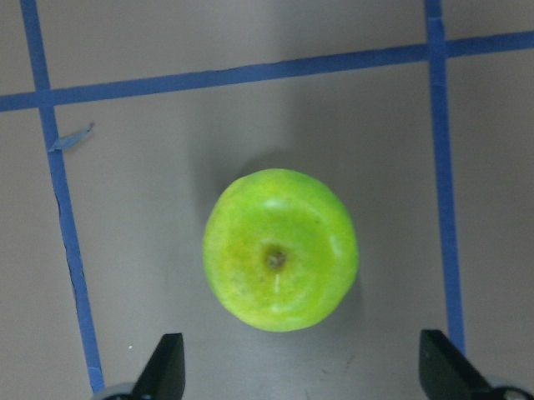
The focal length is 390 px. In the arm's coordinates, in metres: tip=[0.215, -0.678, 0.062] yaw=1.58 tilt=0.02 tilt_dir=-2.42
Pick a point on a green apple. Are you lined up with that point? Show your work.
Green apple: pixel (280, 250)
Where the gripper would land: (297, 321)
Offset right in the picture ≈ -0.008 m
Offset up in the picture ≈ 0.034 m
Picture right, in the arm's axes = (cos(yaw), sin(yaw)) = (cos(1.58), sin(1.58)) = (-0.009, 1.000)
Picture up, in the arm's axes = (-sin(yaw), cos(yaw)) = (-1.000, -0.009)
Move = offset right × picture right + offset up × picture up = -0.008 × (-0.009, 1.000) + 0.034 × (-1.000, -0.009) = (-0.034, -0.008) m
Target = tip + move = (0.215, -0.678) + (-0.034, -0.008) = (0.181, -0.686) m
Distance to move = √((-0.034)² + (-0.008)²) = 0.035 m
Lined up (within 0.02 m)? 0.035 ≥ 0.02, so no
